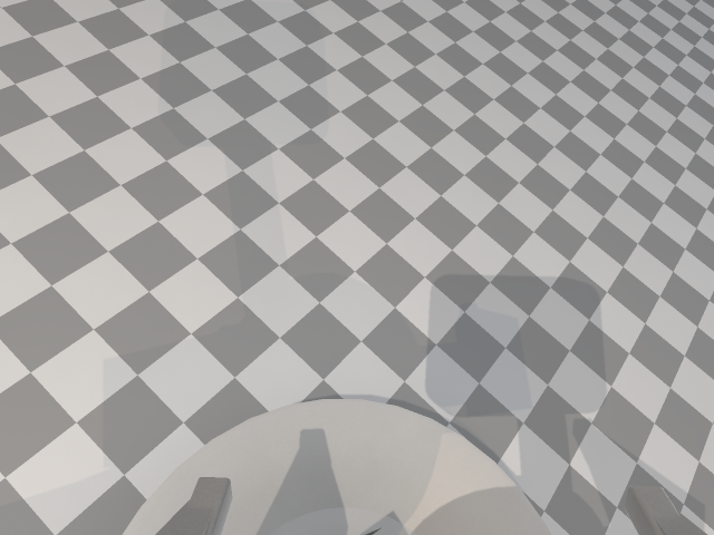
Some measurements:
Prompt: Compute the depth of pixel <460, 424> in camera coordinates. (Unit: inches) Roughly is fine. Tell me briefly.
Response: Roughly 10 inches from the viewpoint.

Prompt: distance from camera to pixel <354, 113> (inches)? Roughly is fine. Tell me briefly.
Response: Looks like 14 inches.

Prompt: Camera distance of pixel <243, 251> (inches)? Roughly is fine. Tell me briefly.
Response: I'd say 11 inches.

Prompt: What depth would a depth sensor at the camera report for pixel <687, 249> (inches)? Roughly is fine. Tell me briefly.
Response: Roughly 15 inches.

Prompt: closer to camera: pixel <77, 128> or pixel <167, 416>? Tell me briefly.
Response: That's pixel <167, 416>.

Prompt: Depth estimate for pixel <13, 40>, please. (Unit: inches) Roughly is fine. Tell me briefly.
Response: 12 inches.

